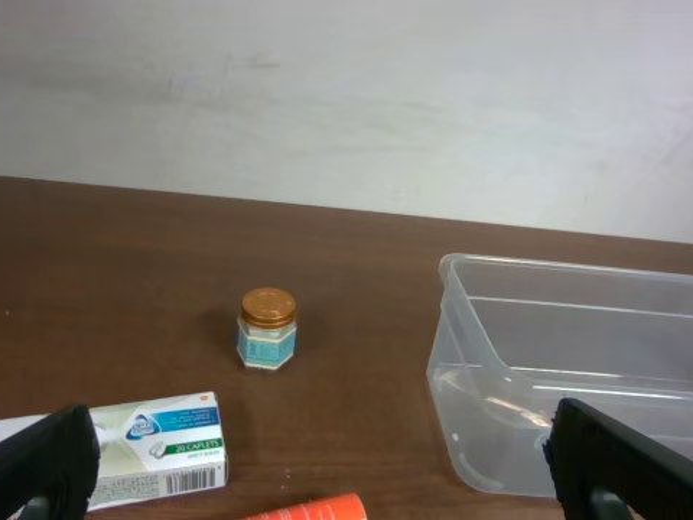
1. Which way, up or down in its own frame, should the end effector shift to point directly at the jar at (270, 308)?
down
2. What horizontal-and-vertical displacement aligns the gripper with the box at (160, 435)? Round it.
0.09 m left, 0.13 m down
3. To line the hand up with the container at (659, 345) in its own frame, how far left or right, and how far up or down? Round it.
0.27 m right, 0.15 m down
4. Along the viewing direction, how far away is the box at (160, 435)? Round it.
0.26 m
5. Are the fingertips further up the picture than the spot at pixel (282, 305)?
no
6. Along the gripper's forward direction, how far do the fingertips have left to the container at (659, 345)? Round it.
0.24 m
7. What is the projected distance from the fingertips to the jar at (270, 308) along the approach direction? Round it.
0.22 m
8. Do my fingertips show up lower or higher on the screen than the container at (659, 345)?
lower
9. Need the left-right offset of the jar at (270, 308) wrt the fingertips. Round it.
0.04 m left
